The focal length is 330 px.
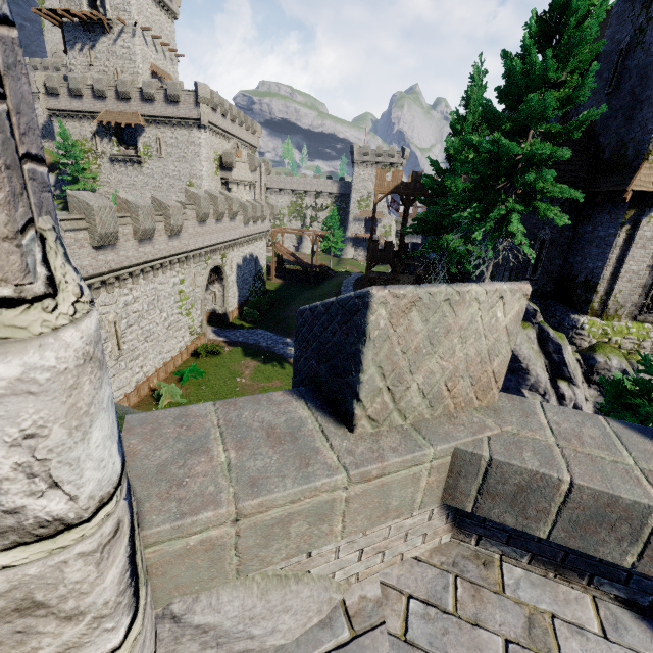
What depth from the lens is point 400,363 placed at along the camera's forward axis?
206cm

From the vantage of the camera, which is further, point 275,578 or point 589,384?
point 589,384

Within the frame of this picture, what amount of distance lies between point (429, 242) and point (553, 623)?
18.0 meters

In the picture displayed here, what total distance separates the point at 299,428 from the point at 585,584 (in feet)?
7.78

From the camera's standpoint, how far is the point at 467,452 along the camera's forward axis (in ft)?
6.98

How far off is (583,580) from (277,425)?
2.47 m

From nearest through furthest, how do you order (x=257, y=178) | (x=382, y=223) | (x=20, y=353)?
(x=20, y=353) → (x=257, y=178) → (x=382, y=223)

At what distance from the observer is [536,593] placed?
7.55 feet

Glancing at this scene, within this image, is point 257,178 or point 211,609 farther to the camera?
point 257,178

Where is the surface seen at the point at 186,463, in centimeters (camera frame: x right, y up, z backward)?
(-77, -76, -180)

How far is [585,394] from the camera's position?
14.8m

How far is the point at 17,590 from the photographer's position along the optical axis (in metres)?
0.93

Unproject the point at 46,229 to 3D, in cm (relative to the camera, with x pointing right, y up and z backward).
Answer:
(-68, 24, -79)

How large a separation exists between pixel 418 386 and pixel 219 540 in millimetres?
1450

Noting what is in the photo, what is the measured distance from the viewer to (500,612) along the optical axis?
219cm

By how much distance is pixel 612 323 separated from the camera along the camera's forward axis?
15.4 metres

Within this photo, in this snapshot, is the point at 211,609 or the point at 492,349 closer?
the point at 211,609

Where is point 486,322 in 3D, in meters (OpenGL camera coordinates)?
(1.10, 0.02, -2.25)

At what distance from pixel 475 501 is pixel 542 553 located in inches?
29.9

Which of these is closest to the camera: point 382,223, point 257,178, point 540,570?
point 540,570

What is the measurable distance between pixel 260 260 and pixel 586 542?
43057 millimetres

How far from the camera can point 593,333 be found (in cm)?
1516

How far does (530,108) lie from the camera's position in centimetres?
1135
